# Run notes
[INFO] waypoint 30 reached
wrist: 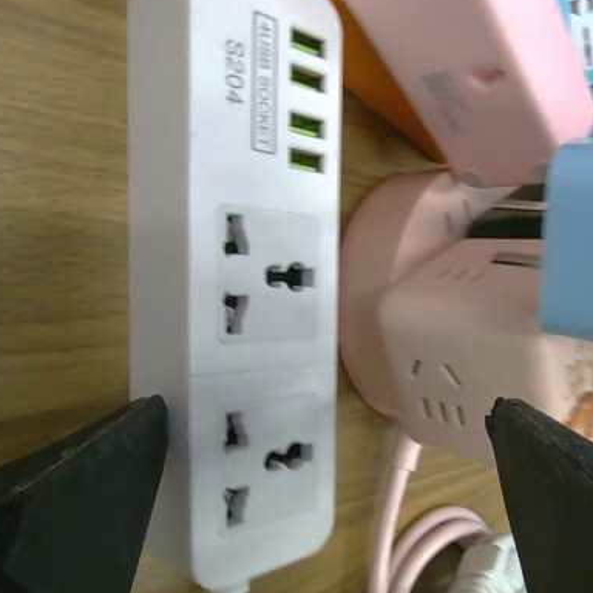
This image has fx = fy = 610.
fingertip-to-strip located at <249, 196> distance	5.6 cm
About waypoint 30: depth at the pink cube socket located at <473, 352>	16.7 cm
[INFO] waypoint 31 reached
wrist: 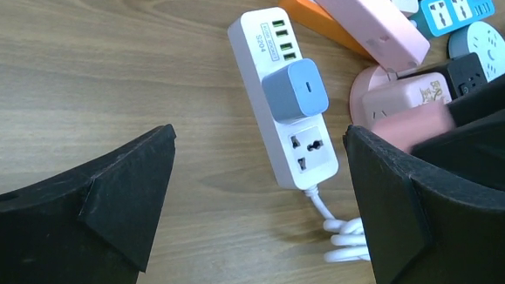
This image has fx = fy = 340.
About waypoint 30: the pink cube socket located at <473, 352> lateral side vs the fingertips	right
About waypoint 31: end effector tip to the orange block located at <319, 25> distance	22.1 cm
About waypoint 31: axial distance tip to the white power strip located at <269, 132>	7.7 cm
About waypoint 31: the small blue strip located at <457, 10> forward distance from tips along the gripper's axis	27.6 cm
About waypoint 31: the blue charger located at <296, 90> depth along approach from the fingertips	7.6 cm
